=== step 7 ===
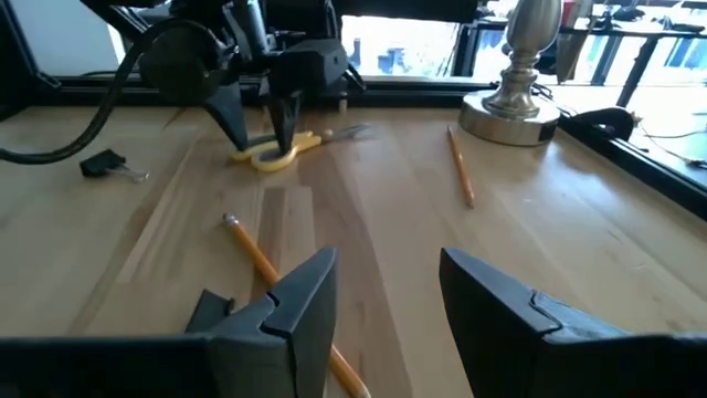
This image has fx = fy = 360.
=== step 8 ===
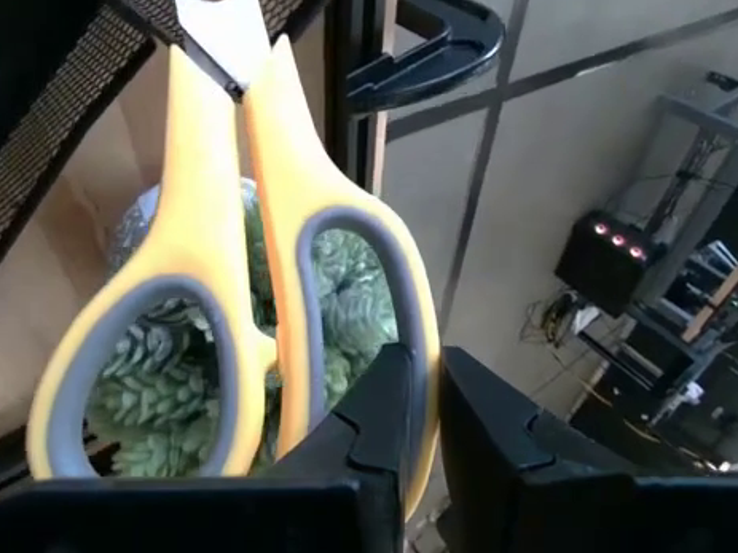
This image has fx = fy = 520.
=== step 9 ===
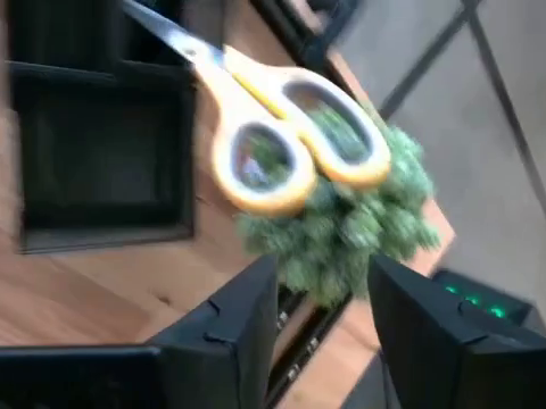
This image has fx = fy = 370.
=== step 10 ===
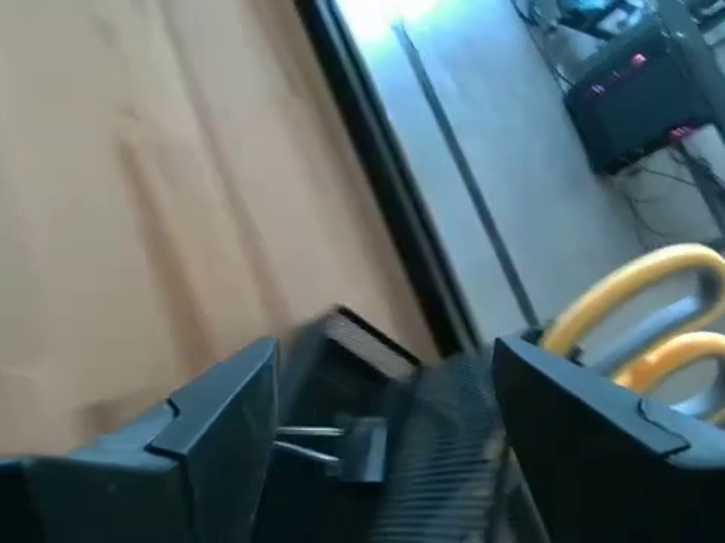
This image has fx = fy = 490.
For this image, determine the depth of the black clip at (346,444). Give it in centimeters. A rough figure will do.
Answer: 21
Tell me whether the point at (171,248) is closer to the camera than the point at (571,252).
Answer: yes
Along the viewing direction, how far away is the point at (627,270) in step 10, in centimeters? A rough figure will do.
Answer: 16
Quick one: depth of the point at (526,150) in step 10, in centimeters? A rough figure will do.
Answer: 212
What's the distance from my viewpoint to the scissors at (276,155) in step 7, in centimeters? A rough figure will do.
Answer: 37
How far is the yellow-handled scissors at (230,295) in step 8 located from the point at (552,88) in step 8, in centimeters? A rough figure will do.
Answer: 212
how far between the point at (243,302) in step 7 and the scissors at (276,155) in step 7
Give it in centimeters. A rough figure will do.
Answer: 19
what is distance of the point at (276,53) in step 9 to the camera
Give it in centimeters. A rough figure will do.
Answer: 31
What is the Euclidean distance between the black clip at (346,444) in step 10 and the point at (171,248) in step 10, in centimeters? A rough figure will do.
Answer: 11
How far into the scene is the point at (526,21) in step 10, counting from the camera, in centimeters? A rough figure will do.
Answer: 258
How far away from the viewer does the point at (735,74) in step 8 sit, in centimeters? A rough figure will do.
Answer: 320
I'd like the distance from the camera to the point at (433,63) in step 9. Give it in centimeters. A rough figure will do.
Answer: 153
